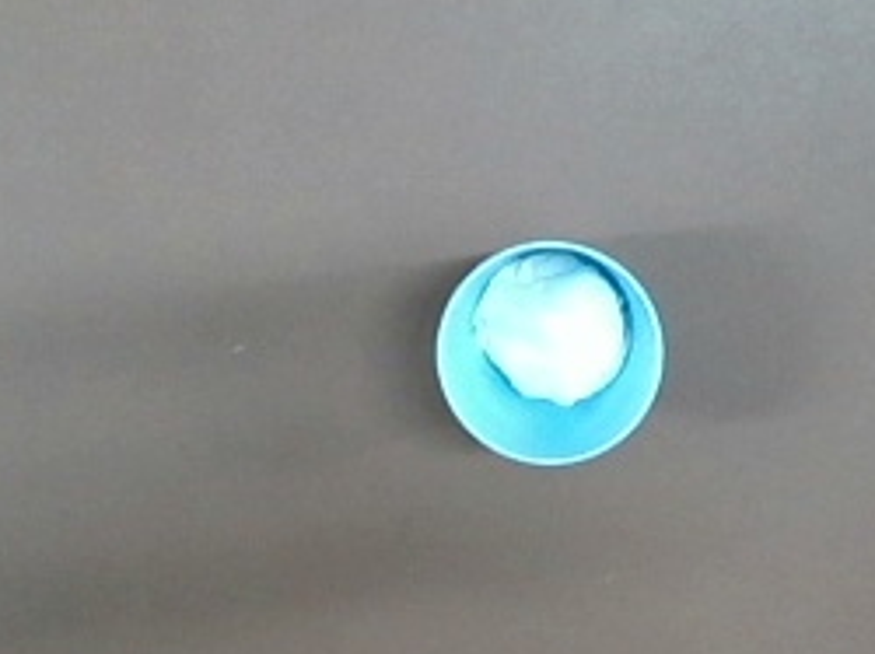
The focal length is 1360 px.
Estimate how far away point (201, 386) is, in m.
0.547
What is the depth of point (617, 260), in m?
0.525
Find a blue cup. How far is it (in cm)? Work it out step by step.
Pixel: (537, 435)
Endpoints: (439, 353), (663, 353)
Size in the image = 663 - 439 = 224 px
True size ≈ 8.5 cm
Depth = focal length × true size / size in the image = 1360 × 8.5 / 224 = 51.6 cm
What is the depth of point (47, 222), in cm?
53.1
